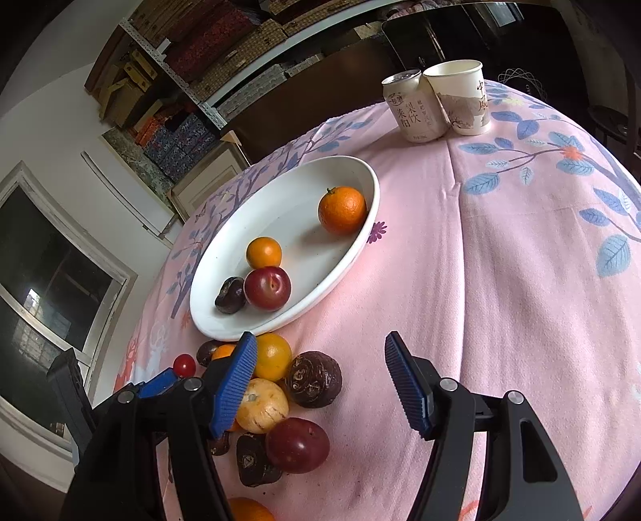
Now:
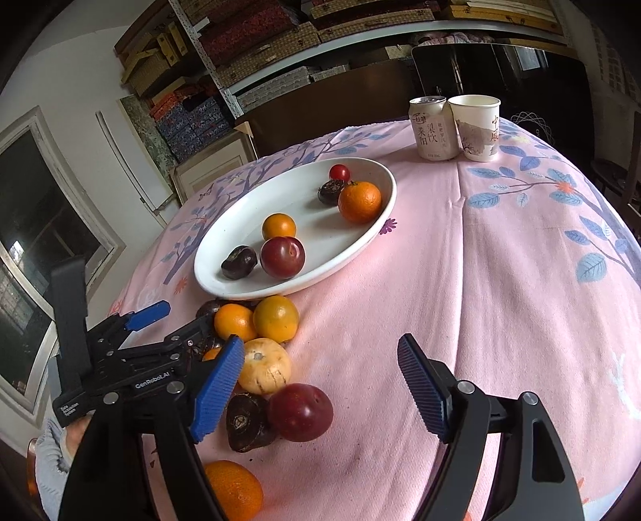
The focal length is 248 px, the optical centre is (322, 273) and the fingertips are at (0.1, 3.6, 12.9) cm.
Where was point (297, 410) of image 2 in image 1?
[292, 444]
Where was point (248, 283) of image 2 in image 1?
[242, 317]
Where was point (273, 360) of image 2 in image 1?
[266, 399]
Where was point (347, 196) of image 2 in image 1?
[325, 208]
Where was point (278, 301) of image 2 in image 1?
[267, 341]
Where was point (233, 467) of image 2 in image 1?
[248, 503]
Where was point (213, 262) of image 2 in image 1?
[207, 297]
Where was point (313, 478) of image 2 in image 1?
[320, 512]
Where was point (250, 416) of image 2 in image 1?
[256, 457]
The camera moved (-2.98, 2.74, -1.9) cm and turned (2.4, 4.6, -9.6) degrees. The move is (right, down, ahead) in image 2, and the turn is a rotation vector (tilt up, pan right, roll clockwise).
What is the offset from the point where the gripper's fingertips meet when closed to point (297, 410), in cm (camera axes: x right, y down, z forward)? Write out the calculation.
Match in image 1: (292, 444)
Lens distortion: too large to triangulate
Depth ≈ 12.2 cm
Right of the camera ≈ -1.4 cm
Down from the camera ≈ 7.6 cm
Offset = (right, down, depth) - fingertips = (-1.4, 7.6, 12.2) - (0.1, 3.6, 12.9) = (-1.5, 4.0, -0.7) cm
If I closed now, would that point be between the fingertips? no
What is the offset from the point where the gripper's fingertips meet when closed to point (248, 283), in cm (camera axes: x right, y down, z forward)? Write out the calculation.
Match in image 1: (242, 317)
Lens distortion: small
With the camera's turn undone = (242, 317) rotated by (-2.4, -4.6, 9.6) degrees = (211, 313)
Parallax in x = 211 - 248 = -37 px
Pixels from centre = 211 - 322 = -111 px
Depth = (focal length · move right - pixels from centre · move ahead) / parallax = (248 · (-2.98) - (-111) · (-1.9)) / (-37) = (-739.04 - 210.9) / (-37) = -949.94 / (-37) = 25.7 cm
Right of the camera ≈ -8.0 cm
Down from the camera ≈ 1.1 cm
Offset = (right, down, depth) - fingertips = (-8.0, 1.1, 25.7) - (0.1, 3.6, 12.9) = (-8.1, -2.5, 12.8) cm
If I closed now, would that point be between the fingertips? no
